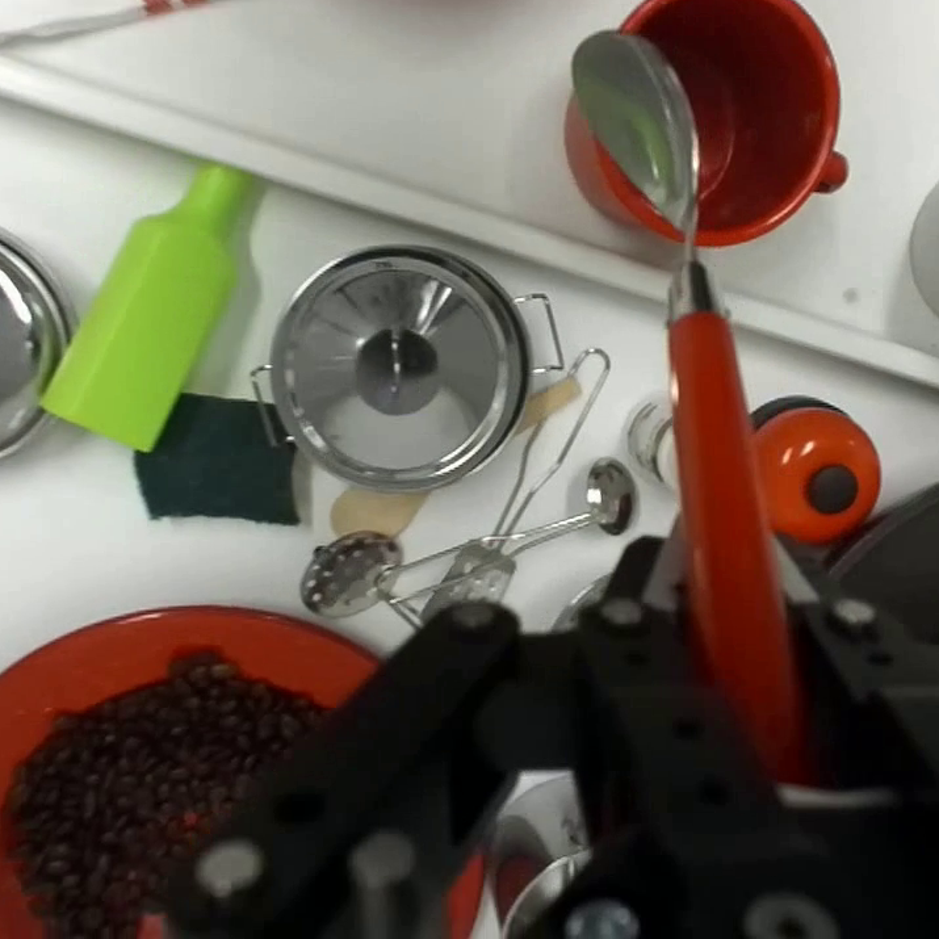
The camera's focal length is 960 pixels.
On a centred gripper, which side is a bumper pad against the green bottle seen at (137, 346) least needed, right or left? right
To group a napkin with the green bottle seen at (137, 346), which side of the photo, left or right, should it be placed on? left
